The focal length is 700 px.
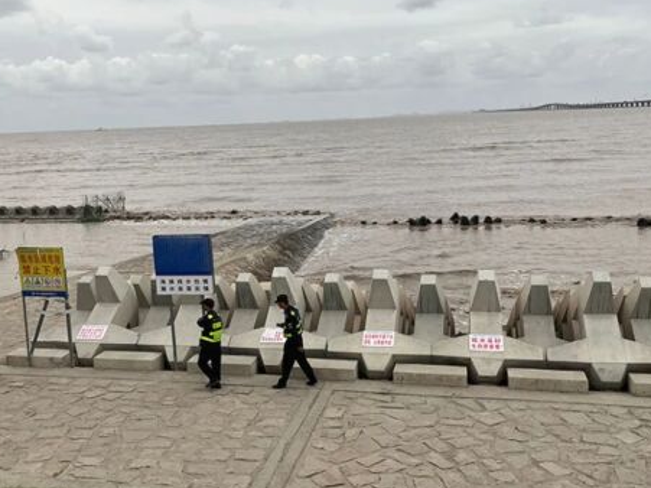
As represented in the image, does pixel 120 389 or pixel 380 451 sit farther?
pixel 120 389

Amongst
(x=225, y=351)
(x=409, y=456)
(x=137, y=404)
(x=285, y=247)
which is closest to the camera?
(x=409, y=456)

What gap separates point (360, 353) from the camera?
10.6 meters

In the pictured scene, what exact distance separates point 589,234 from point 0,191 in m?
60.7

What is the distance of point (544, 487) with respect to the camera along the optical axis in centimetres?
723

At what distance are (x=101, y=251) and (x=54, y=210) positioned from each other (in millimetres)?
16508

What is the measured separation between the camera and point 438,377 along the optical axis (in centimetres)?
1000

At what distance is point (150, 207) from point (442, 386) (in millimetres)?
46725

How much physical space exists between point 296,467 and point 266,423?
1265 millimetres

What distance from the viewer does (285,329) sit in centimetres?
995

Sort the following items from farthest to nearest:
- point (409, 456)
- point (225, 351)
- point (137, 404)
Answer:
point (225, 351), point (137, 404), point (409, 456)

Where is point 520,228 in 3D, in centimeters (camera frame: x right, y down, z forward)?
(1029, -80, 3793)

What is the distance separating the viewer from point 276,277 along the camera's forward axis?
452 inches

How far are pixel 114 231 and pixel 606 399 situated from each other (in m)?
35.1

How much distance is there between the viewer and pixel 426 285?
11.8m

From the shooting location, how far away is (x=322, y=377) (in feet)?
33.9

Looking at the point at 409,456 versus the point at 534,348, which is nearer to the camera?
the point at 409,456

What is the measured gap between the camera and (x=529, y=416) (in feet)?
29.4

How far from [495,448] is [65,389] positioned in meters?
6.16

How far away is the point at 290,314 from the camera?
9868 mm

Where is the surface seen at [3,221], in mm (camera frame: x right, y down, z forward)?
(-21948, -1528, 46409)

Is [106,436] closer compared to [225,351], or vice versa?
[106,436]

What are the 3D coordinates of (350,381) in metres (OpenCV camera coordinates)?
(0.35, 2.00, 10.21)
